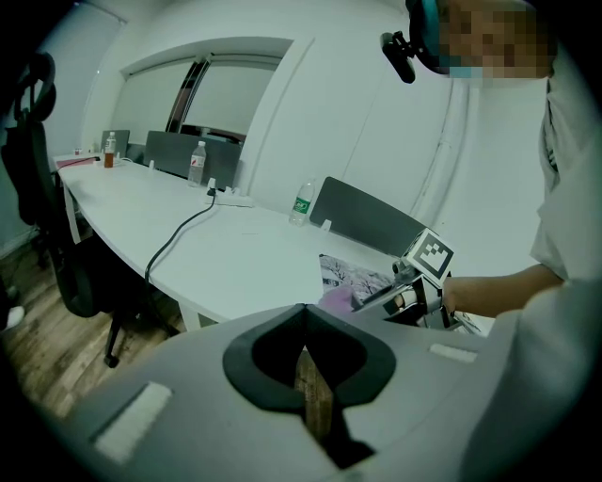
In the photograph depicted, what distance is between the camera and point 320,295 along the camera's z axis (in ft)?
0.90

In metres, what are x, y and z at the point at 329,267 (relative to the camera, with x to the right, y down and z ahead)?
(0.072, 0.086, 0.389)

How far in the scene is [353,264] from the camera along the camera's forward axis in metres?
0.47

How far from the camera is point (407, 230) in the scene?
687 millimetres

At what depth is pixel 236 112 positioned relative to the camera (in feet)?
2.41

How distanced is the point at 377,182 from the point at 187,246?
2.905ft

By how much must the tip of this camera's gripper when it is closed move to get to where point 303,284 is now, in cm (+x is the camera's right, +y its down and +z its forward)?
(-0.9, 4.5, 17.5)

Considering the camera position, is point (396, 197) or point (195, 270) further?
point (396, 197)

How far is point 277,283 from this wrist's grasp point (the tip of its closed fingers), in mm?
164

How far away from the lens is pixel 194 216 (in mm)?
311

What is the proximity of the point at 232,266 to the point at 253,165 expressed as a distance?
24.93 inches

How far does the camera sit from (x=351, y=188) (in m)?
0.63

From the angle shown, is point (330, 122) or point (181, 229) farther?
point (330, 122)

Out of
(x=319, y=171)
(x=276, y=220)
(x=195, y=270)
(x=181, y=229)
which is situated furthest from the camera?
(x=319, y=171)

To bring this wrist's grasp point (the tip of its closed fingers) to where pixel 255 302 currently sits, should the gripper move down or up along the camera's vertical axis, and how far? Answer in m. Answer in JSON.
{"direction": "down", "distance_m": 0.048}

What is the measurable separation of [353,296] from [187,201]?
1.902 ft

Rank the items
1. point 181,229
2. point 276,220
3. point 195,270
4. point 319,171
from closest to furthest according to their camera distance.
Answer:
point 195,270 < point 181,229 < point 276,220 < point 319,171

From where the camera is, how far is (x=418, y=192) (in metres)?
0.73

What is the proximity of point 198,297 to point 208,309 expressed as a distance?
0.02 metres

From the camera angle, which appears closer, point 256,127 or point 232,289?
point 232,289

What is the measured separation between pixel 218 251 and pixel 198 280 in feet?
0.29

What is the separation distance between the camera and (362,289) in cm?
34.7

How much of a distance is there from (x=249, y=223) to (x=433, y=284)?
48.7 centimetres

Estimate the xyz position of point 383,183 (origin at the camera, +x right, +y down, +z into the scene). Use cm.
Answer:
(45.9, -31.3, 73.0)

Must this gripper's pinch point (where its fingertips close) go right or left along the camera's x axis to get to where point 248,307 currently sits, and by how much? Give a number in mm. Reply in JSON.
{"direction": "left", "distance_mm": 89}

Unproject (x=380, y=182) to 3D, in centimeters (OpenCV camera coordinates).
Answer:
(43.9, -31.7, 72.8)
